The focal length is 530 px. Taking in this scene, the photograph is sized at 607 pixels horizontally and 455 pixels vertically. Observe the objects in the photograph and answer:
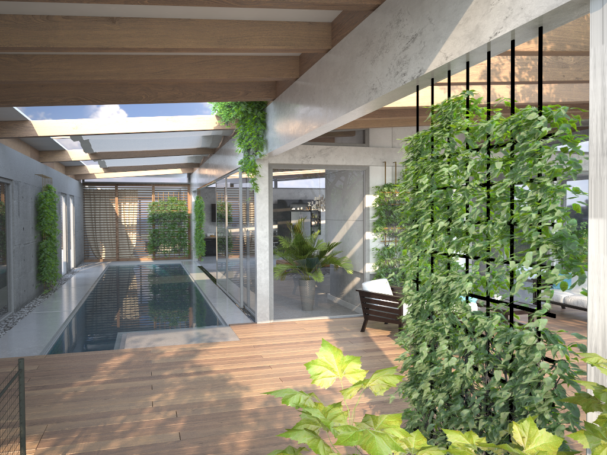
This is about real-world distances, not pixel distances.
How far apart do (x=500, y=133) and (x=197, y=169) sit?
16.6 metres

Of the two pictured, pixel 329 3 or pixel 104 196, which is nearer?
pixel 329 3

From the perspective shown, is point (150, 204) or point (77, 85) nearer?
point (77, 85)

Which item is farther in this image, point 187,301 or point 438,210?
point 187,301

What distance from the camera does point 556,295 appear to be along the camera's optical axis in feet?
30.1

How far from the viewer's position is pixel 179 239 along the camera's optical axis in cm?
2133

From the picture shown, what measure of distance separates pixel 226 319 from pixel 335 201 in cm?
281

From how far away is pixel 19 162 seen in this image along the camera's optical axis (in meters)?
10.2

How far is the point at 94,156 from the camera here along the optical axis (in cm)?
1304

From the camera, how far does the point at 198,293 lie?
12616mm

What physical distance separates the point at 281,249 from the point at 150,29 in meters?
4.80

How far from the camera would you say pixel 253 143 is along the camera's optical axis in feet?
25.6

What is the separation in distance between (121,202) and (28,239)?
1016 cm

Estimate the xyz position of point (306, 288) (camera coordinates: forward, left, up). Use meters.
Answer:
(8.98, -0.05, -1.05)

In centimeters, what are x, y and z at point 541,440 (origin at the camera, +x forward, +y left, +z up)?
(160, -72, -65)

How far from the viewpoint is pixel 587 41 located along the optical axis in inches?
186

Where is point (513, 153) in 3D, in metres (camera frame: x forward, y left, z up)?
(2.73, -1.09, 0.39)

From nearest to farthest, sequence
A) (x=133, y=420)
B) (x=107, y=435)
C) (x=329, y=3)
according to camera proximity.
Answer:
(x=329, y=3) → (x=107, y=435) → (x=133, y=420)

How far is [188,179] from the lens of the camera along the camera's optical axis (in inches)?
846

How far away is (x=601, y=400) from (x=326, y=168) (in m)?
7.63

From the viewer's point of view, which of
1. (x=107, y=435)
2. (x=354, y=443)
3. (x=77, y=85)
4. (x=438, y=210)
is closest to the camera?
(x=354, y=443)

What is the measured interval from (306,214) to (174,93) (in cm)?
308

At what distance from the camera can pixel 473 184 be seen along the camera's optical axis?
9.66ft
